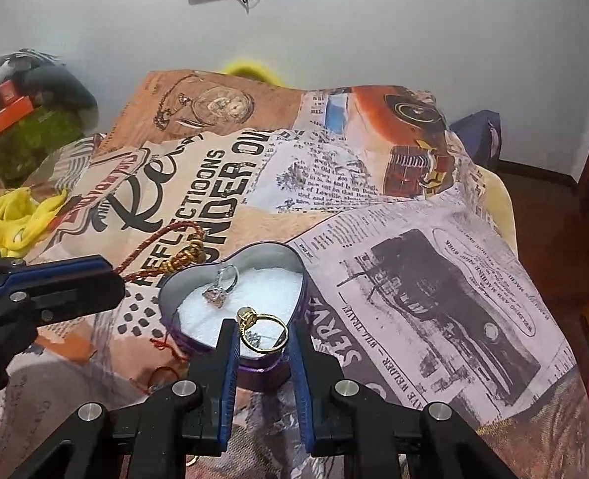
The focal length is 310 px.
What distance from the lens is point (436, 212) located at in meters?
0.296

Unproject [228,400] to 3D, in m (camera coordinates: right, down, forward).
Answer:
(-0.017, 0.043, 0.072)

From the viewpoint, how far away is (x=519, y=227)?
3.879 ft

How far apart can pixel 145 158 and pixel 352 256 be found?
40.9cm

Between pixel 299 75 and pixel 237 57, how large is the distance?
297mm

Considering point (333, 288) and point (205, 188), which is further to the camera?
point (205, 188)

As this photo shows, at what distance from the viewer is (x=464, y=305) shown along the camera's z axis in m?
0.201

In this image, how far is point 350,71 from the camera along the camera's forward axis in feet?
4.095

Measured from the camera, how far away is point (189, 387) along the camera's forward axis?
7.2cm

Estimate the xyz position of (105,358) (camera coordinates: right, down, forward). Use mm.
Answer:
(-133, 84, 176)

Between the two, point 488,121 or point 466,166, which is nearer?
point 466,166

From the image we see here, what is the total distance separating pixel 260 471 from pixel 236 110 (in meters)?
0.606

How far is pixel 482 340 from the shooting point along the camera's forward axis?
175mm

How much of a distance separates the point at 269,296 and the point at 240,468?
0.356ft

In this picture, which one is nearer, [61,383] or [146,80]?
[61,383]

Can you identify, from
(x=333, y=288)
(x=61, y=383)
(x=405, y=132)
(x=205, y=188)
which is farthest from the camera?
(x=405, y=132)

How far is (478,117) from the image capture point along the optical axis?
114.1cm

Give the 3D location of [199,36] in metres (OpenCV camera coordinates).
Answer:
(-0.406, -0.956, 1.150)

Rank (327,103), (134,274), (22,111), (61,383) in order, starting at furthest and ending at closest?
(22,111)
(327,103)
(134,274)
(61,383)

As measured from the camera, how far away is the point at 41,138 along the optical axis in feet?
3.628

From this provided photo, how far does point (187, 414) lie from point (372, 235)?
22.9 cm

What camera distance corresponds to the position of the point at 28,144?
103.2 cm

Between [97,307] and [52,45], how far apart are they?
194.4 centimetres
